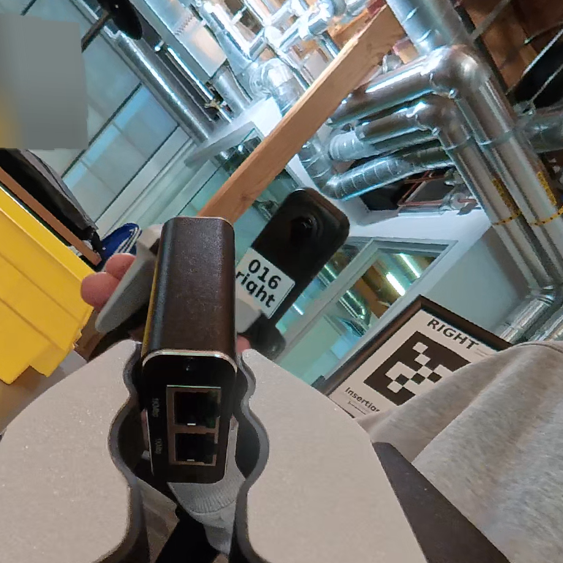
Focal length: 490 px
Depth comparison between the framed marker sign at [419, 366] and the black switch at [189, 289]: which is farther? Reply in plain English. From the camera's viewpoint, the farther of the framed marker sign at [419, 366] and the black switch at [189, 289] is the framed marker sign.
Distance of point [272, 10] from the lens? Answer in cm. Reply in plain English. Looking through the camera, point [272, 10] is about 494.3 centimetres away.
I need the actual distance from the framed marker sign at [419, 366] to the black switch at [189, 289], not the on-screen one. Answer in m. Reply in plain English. The distance separating the framed marker sign at [419, 366] and the black switch at [189, 289] is roughly 0.862 metres.
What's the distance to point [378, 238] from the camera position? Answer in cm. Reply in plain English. The camera sees point [378, 238] at a depth of 441.1 centimetres.
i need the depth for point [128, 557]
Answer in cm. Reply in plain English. The depth of point [128, 557] is 6.2 centimetres.
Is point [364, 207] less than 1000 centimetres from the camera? Yep.
